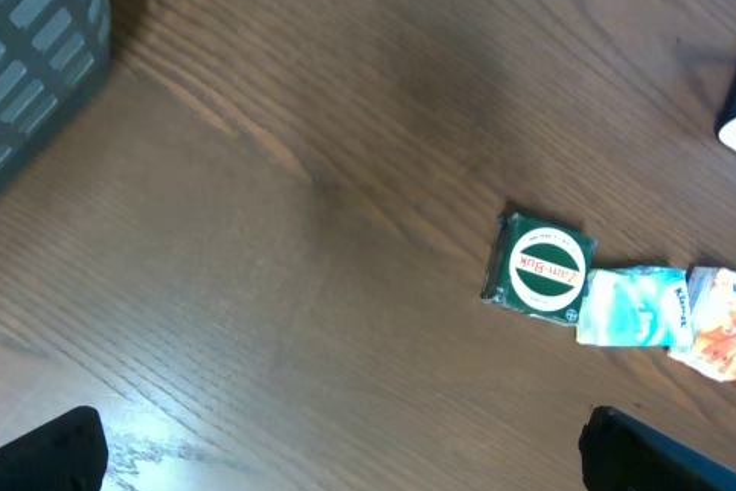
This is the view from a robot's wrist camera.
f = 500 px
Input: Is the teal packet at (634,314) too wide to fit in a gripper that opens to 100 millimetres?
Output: no
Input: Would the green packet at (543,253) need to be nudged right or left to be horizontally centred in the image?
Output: left
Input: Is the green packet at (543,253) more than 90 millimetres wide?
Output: no
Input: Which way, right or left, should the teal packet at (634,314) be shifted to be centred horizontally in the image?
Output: left
